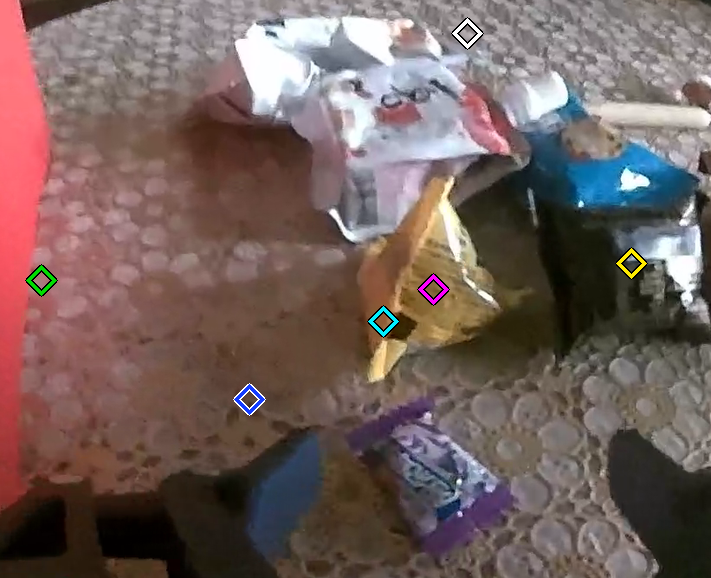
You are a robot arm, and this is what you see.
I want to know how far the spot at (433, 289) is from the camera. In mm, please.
192
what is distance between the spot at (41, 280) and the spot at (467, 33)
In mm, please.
284
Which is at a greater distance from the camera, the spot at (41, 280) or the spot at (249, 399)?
spot at (41, 280)
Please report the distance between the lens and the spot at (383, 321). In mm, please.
189
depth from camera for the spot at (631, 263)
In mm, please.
194
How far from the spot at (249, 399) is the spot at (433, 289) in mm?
66
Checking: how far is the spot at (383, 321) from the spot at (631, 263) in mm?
83
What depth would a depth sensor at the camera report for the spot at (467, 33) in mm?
375
